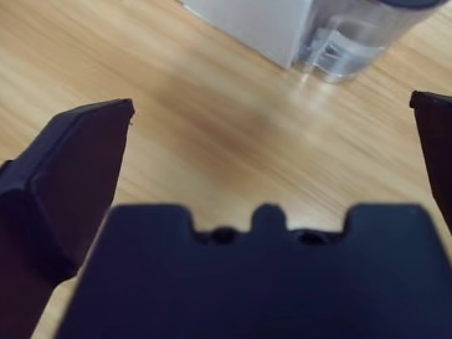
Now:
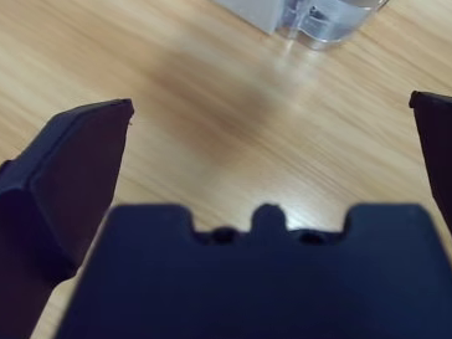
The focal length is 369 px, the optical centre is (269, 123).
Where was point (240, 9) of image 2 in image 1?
[258, 45]
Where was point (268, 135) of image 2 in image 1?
[284, 166]
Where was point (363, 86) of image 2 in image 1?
[376, 118]
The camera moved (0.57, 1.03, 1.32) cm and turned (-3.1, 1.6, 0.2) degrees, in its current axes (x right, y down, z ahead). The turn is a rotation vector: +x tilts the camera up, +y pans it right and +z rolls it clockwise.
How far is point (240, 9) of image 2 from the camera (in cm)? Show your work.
Same point in image 1: (258, 45)
Lens distortion: small
With the camera's turn undone = (258, 45) rotated by (3.1, -1.6, -0.2) degrees = (247, 24)
Shift in y = 24 - 9 = 15 px
Pixels from centre = 24 - 123 = -99 px
Depth = (focal length · move down - pixels from centre · move ahead) / shift = (369 · 1.03 - (-99) · 1.32) / 15 = (380.07 - (-130.68)) / 15 = 510.75 / 15 = 34.0 cm
